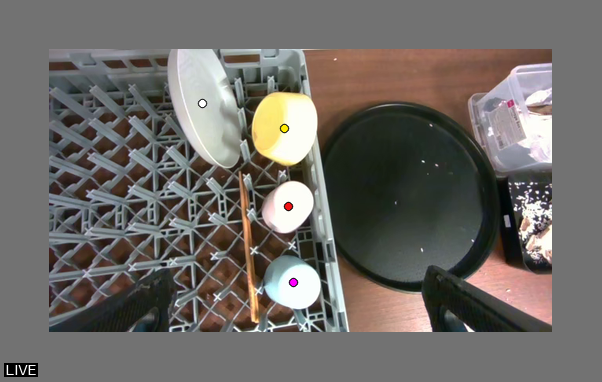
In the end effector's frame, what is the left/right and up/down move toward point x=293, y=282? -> Left 9mm, down 180mm.
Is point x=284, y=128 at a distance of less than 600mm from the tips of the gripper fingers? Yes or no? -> Yes.
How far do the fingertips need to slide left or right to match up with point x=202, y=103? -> Left 146mm.
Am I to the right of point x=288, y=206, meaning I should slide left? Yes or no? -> Yes.
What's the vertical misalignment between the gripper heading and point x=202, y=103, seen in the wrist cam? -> Up 23mm.
